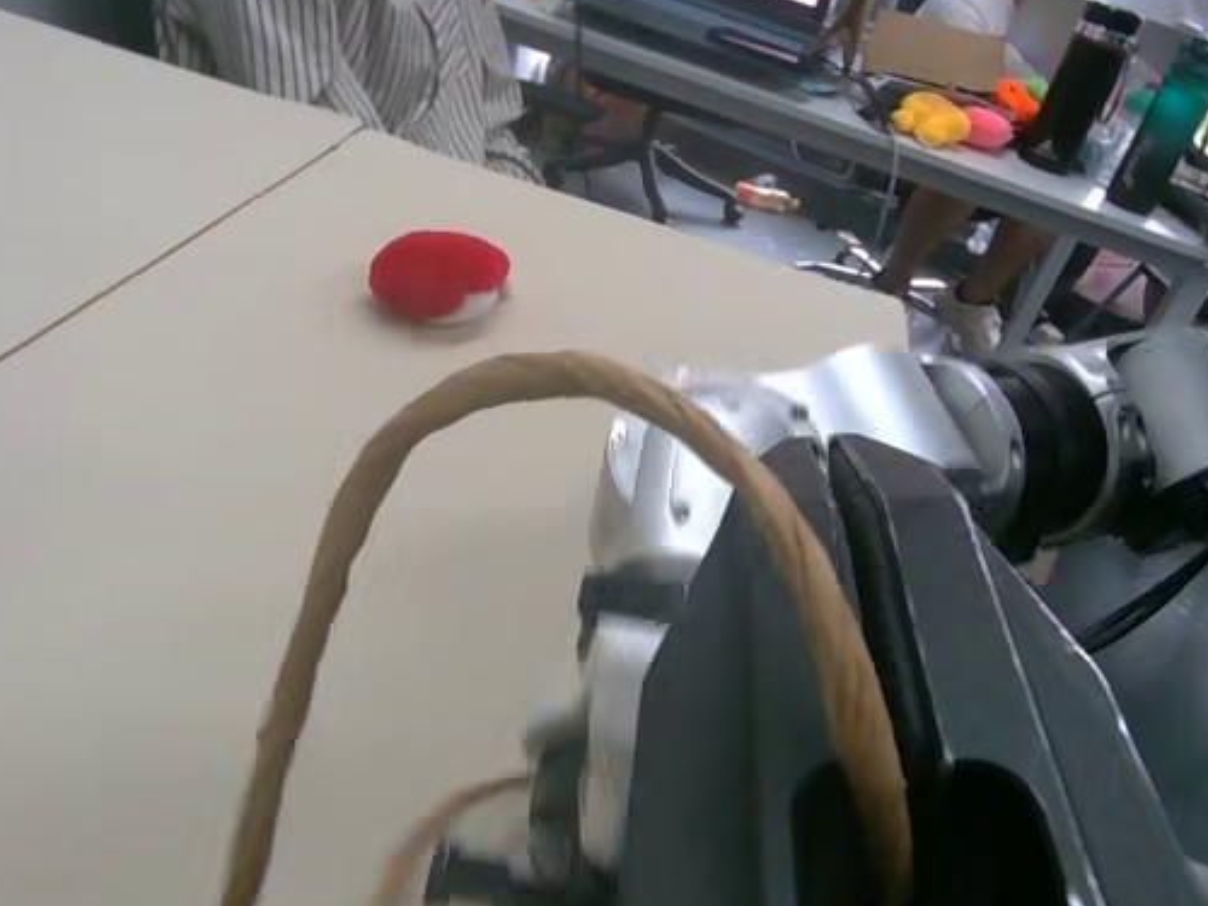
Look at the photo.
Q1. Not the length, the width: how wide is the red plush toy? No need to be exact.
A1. 7 cm

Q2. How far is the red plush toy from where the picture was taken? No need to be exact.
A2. 47 cm

